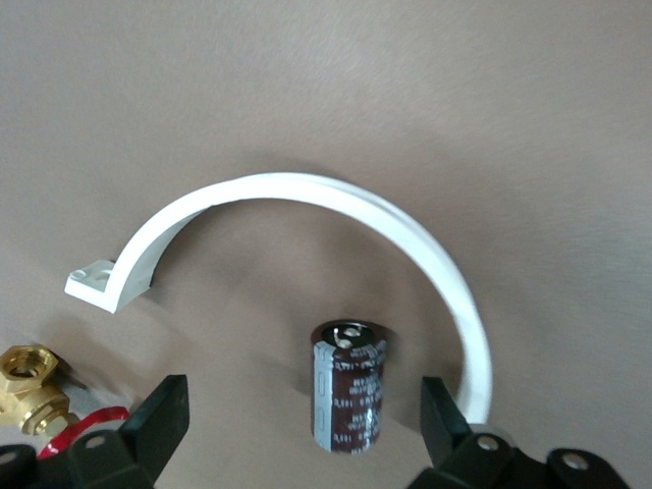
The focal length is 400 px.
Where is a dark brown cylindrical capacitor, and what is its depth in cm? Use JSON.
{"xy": [349, 348], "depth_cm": 15.1}
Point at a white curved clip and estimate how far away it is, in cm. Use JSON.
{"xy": [105, 284], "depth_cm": 16.9}
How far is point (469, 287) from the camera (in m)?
0.158
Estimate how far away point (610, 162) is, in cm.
13.6
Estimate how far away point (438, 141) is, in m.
0.145
